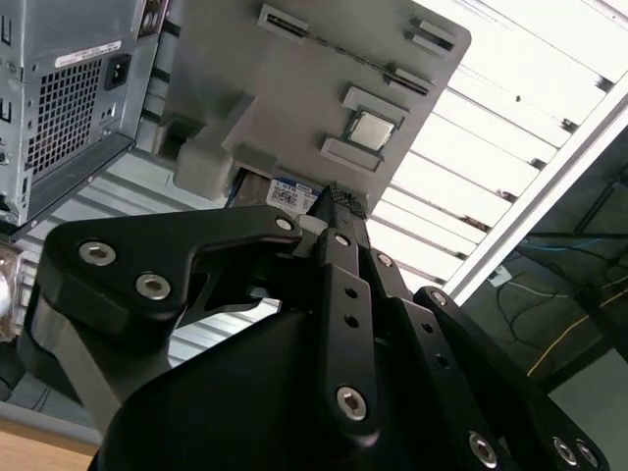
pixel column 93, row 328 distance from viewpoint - 7.1 cm
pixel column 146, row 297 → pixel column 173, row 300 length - 0.5 cm
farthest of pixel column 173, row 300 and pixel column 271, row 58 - pixel column 271, row 58
